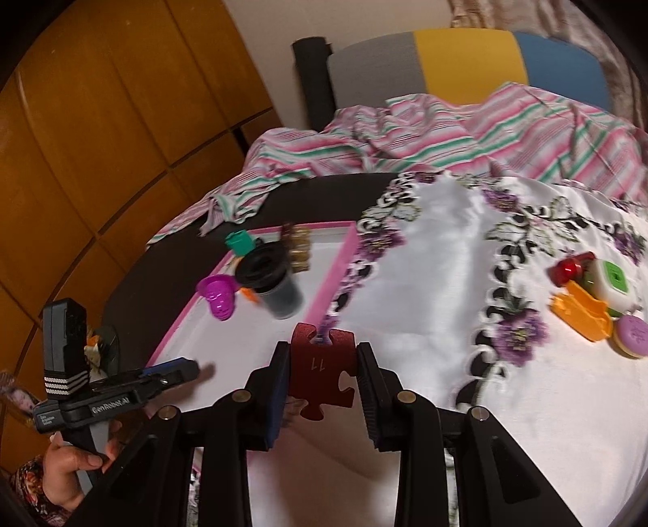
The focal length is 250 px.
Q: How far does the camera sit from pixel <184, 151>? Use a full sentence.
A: Pixel <184, 151> sits 80.4 cm from the camera.
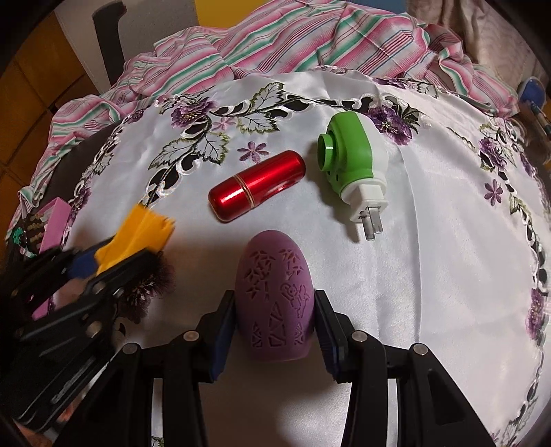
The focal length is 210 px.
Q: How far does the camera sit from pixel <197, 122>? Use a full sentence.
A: Pixel <197, 122> sits 20.2 cm from the camera.
